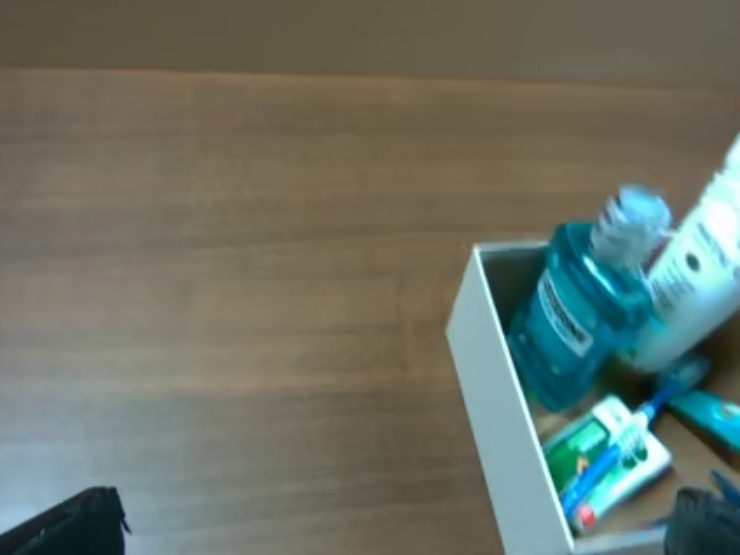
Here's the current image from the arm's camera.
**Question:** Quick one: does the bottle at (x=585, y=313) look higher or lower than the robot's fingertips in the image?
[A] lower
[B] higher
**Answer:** B

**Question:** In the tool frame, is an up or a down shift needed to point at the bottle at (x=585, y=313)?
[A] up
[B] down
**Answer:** B

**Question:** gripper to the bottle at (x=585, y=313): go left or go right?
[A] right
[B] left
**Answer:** A

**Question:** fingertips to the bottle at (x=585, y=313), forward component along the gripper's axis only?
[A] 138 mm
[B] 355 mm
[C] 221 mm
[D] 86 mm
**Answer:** C

